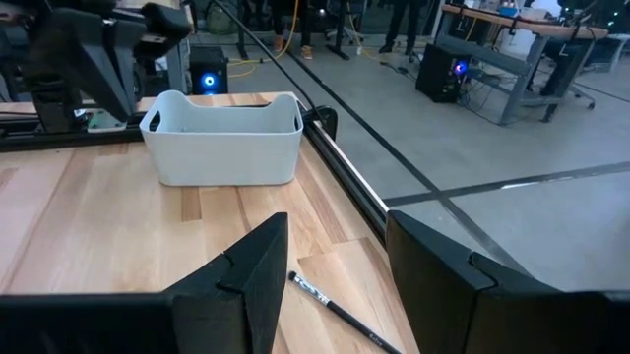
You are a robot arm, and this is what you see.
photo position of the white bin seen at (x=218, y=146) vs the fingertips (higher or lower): higher
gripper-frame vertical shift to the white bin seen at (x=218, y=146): 0.044m down
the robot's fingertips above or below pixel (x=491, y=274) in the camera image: above
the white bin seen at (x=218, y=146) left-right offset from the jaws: 0.127m to the left
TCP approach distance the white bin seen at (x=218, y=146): 0.274m
